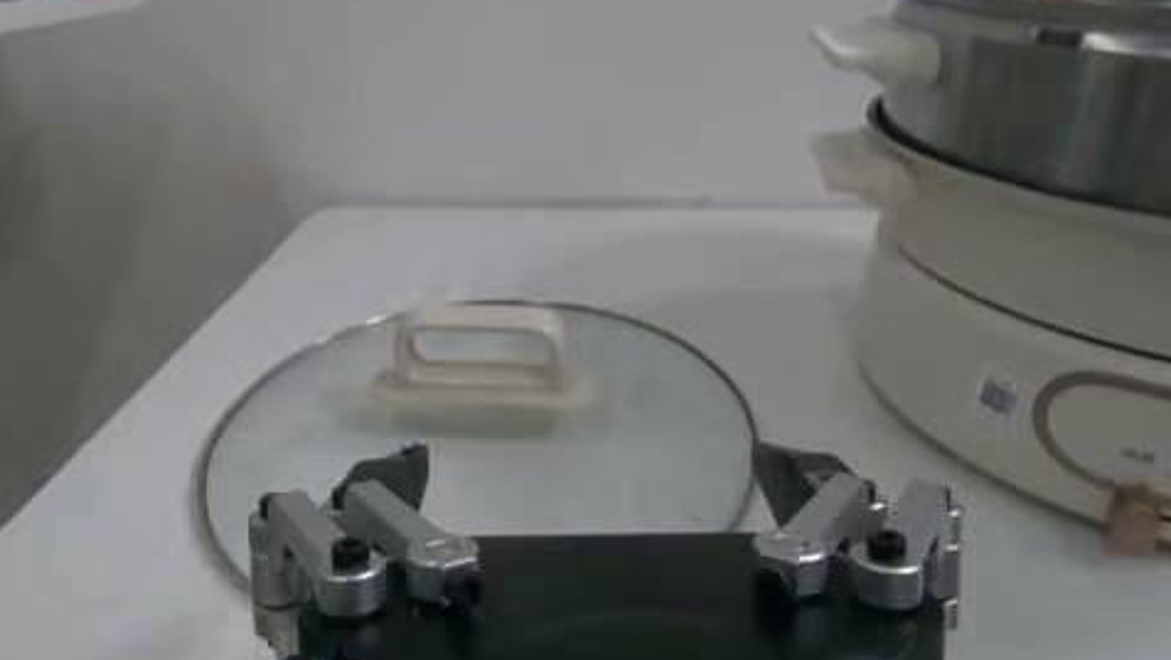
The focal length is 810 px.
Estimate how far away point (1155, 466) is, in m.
0.316
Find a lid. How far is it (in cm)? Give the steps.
Pixel: (579, 419)
Edge pixels: (208, 450), (744, 403)
Apparent size = sqrt((744 - 208)^2 + (450 - 403)^2) = 538 px
Physical size ≈ 28.5 cm
Depth = focal length * physical size / apparent size = 810 * 28.5 / 538 = 42.9 cm
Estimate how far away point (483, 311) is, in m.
0.409
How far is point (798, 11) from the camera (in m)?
0.663
